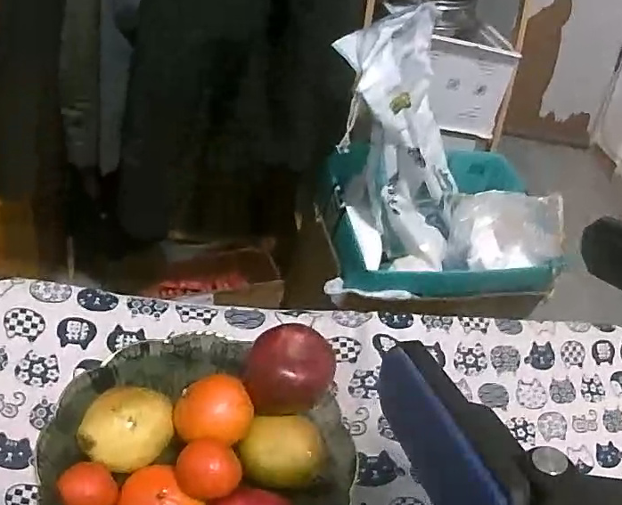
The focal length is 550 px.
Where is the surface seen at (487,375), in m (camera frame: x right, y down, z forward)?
(0.199, 0.134, 0.569)

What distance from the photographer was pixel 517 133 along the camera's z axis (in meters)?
1.959

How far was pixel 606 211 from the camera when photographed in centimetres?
169.9

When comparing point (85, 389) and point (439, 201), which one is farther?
point (439, 201)

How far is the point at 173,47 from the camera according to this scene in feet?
1.785

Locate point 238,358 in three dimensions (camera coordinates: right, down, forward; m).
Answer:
(-0.066, 0.101, 0.513)

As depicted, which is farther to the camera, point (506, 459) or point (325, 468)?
point (325, 468)

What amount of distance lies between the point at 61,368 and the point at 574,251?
144.9cm

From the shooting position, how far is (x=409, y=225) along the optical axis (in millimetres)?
754

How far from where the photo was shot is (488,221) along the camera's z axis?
0.772m

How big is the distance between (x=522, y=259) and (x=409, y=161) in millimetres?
239

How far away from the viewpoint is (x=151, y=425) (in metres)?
0.394

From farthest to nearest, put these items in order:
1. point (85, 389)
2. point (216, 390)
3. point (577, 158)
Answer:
point (577, 158)
point (85, 389)
point (216, 390)

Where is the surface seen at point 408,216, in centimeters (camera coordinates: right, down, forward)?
(13.8, -4.6, 75.8)

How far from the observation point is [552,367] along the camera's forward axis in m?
0.594

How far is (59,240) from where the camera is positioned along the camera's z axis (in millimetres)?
924

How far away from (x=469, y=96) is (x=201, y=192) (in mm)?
512

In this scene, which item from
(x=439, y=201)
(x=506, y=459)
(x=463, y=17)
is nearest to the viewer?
(x=506, y=459)

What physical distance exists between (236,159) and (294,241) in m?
0.195

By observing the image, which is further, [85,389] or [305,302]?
[305,302]

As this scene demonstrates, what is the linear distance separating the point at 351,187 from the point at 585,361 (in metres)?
0.429

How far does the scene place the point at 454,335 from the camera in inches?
23.04

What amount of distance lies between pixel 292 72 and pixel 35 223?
493 millimetres
